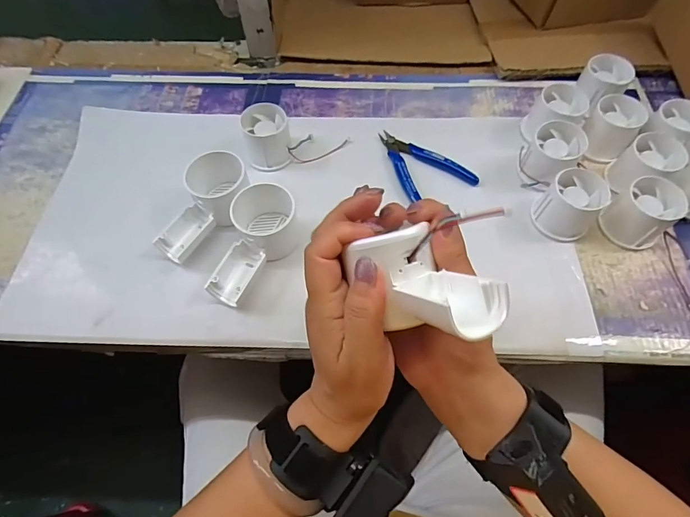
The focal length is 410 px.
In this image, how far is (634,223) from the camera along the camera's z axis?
38.6 cm

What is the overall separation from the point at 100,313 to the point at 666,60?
725 mm

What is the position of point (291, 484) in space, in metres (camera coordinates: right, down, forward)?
(-0.033, 0.141, 0.253)

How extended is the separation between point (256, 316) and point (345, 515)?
18.5cm

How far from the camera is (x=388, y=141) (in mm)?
477

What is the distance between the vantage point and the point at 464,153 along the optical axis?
0.472m

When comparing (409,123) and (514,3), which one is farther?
(514,3)

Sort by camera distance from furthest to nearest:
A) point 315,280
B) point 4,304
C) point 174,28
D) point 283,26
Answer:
1. point 174,28
2. point 283,26
3. point 4,304
4. point 315,280

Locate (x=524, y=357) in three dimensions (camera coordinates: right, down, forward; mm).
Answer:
(166, 91, 374)

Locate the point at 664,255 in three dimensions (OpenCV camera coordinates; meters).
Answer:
(0.320, -0.003, 0.406)

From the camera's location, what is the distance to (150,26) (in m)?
0.911

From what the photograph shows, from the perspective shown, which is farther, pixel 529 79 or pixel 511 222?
pixel 529 79

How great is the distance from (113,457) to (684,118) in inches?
61.38

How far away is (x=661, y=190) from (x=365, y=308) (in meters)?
0.353

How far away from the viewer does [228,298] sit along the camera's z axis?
0.381 meters

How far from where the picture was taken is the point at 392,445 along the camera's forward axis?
0.686m

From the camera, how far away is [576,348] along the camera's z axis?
1.189 feet

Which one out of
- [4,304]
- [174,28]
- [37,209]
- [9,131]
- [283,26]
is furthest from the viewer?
[174,28]

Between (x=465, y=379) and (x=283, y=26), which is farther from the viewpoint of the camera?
(x=283, y=26)

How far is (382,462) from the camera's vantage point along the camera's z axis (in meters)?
0.263

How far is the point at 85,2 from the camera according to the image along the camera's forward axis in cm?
89.4

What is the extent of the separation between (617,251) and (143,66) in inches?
24.81

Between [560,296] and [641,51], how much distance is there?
383mm
